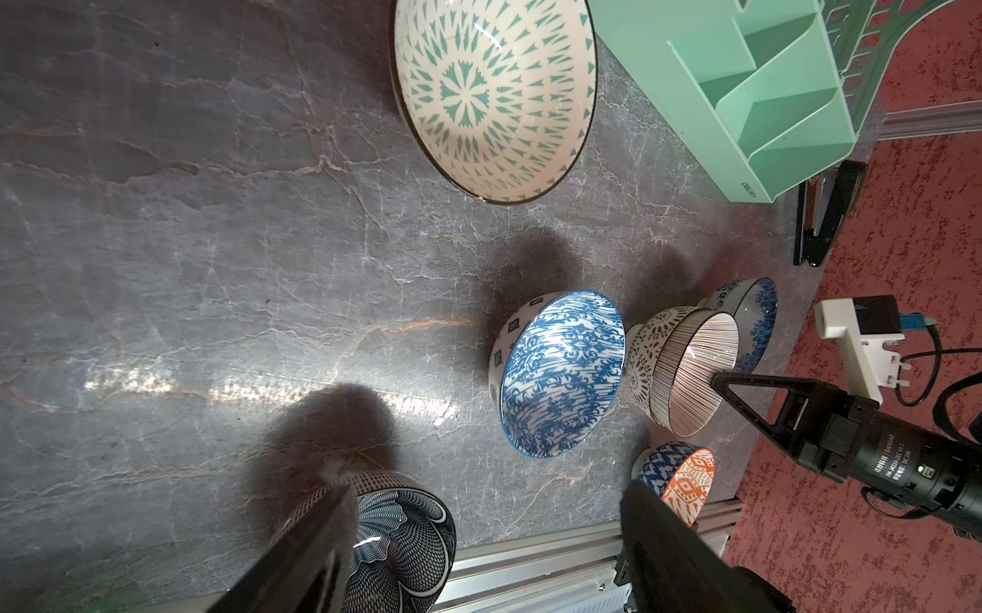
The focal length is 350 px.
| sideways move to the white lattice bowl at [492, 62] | Right by 0.003 m. |
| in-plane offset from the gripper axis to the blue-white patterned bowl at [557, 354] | Right by 0.060 m; down by 0.080 m. |
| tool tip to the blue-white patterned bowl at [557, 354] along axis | 0.182 m. |
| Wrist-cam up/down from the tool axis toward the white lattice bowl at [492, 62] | Up. |
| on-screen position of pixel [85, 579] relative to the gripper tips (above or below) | Below. |
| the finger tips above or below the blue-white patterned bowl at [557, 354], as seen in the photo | Below. |
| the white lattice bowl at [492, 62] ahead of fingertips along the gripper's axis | 0.186 m. |
